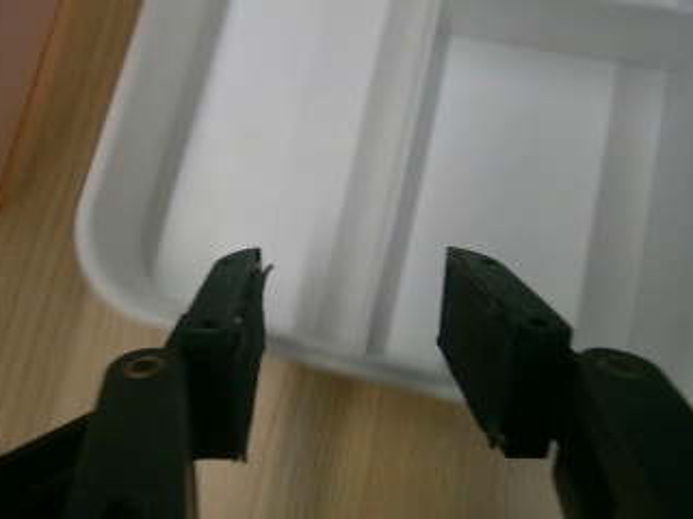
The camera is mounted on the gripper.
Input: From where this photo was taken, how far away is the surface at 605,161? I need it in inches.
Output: 5.9 inches
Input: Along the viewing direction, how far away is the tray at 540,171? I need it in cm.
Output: 15.0 centimeters
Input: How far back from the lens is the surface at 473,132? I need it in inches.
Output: 5.9 inches
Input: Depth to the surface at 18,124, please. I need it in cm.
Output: 14.4 centimeters
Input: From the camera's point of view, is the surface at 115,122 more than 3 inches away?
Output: yes
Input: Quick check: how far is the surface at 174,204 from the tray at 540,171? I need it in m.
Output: 0.114 meters
